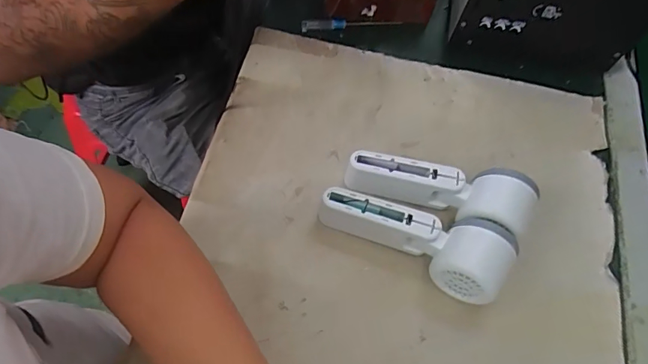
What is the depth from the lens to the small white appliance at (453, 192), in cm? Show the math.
Opposite edges: (349, 157), (533, 209)
True size across the view ≈ 17.6 cm
Size in pixels = √((533 − 349)² + (209 − 157)²) = 191 px
Focal length ≈ 440 px
Depth = focal length × true size ÷ size in pixels = 440 × 17.6 ÷ 191 = 40.5 cm
